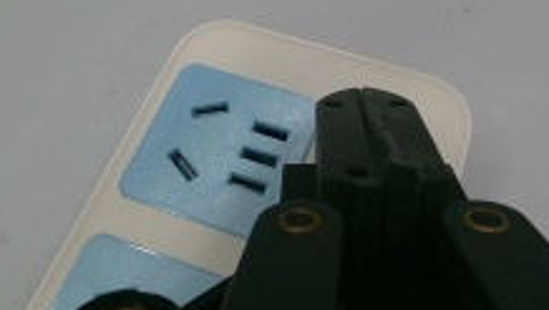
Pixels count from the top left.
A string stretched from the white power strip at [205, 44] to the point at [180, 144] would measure 1 inch.
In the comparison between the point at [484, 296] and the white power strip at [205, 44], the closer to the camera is the point at [484, 296].
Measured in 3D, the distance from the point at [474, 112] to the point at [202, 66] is 3 inches.
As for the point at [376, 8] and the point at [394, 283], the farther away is the point at [376, 8].
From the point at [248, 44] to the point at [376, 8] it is 2 inches.
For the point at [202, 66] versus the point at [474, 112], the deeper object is the point at [474, 112].
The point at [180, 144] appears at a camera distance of 5 inches.
